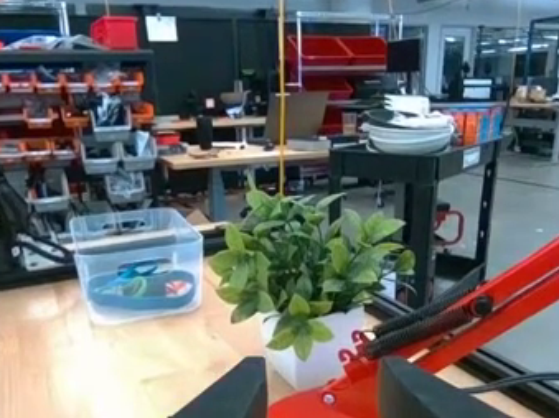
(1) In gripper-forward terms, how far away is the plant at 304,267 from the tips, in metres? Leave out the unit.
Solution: 0.272
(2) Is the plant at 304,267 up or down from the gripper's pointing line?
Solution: down
